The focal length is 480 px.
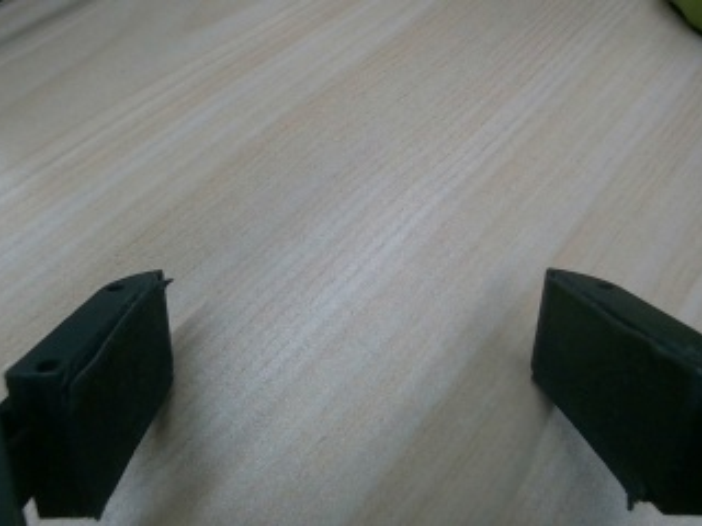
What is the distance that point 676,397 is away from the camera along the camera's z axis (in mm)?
63

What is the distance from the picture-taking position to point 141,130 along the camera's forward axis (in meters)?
0.132

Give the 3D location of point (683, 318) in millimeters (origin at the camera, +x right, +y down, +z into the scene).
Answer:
(77, 13, 116)

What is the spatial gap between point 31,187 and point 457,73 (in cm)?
13.0

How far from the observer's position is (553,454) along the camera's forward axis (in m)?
0.098

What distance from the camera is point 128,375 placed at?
0.233ft

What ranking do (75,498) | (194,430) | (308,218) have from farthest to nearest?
(308,218) > (194,430) > (75,498)

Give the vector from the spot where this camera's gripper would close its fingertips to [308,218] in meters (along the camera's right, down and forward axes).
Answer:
(-0.013, -0.018, 0.009)

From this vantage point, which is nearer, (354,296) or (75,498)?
(75,498)

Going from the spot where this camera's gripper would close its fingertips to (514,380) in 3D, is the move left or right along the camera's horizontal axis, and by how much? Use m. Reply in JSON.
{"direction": "right", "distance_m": 0.033}

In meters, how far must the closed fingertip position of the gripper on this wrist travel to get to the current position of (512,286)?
0.037

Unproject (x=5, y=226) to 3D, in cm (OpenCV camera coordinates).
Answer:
(-8.8, -0.9, 11.3)

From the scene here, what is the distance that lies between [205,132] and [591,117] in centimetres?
11.5

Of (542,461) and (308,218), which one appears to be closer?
(542,461)

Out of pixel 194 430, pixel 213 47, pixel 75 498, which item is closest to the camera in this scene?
pixel 75 498

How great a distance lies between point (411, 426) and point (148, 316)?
5.6cm

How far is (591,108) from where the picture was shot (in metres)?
0.150

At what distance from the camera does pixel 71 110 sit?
13.4 centimetres

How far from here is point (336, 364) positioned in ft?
0.338

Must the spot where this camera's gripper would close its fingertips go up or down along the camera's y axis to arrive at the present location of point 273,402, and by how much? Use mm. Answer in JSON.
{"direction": "down", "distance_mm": 23}

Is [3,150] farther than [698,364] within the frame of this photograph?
Yes

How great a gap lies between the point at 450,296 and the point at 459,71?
0.081 m

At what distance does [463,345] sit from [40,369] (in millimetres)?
82

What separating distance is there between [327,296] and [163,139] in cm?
6.8

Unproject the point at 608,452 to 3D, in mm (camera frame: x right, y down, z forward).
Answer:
(39, 29, 76)

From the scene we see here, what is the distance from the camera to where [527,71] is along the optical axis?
15.7cm

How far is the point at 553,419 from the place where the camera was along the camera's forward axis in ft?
0.334
